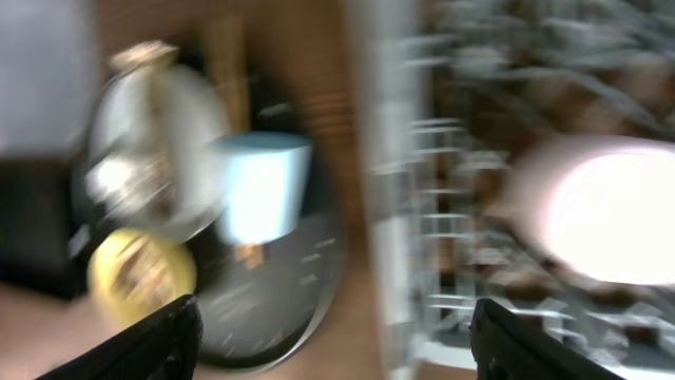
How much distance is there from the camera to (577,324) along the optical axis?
0.244 metres

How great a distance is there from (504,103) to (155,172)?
1.111ft

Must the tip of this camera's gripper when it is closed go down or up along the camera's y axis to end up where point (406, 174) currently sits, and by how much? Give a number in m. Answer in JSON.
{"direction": "up", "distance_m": 0.044}

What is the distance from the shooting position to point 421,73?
265 mm

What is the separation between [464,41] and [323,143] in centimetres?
14.3

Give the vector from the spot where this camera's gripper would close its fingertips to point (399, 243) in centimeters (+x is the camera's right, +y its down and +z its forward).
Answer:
(3.9, -0.3, 10.9)

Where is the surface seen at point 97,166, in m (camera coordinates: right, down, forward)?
(-0.288, -0.028, 0.412)

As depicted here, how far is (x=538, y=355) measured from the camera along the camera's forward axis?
0.065 metres

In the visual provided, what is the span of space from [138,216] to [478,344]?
0.409 metres

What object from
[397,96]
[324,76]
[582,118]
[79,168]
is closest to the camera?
[397,96]

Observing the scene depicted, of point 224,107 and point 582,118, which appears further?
point 224,107

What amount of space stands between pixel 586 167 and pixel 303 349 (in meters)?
0.320

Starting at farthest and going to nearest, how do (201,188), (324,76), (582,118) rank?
(201,188) > (324,76) > (582,118)

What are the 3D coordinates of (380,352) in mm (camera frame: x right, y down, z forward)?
(44, 158, 330)

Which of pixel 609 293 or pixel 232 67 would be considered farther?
pixel 232 67

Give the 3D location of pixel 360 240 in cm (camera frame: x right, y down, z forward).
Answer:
(2.4, 4.8, 32.0)

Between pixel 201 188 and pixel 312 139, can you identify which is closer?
pixel 312 139

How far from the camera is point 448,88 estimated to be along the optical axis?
10.31 inches

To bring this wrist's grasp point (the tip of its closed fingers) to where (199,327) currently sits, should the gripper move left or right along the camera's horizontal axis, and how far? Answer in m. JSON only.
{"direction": "left", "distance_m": 0.038}

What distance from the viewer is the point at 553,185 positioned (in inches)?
5.88

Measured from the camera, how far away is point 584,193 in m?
0.138

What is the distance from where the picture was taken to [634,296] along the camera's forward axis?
0.787 feet

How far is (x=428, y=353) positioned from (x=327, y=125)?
0.213 metres

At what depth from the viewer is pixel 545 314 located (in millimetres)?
254

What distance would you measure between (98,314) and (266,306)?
0.985 feet

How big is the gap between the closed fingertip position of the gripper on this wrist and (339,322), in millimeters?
267

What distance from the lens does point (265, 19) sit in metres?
0.326
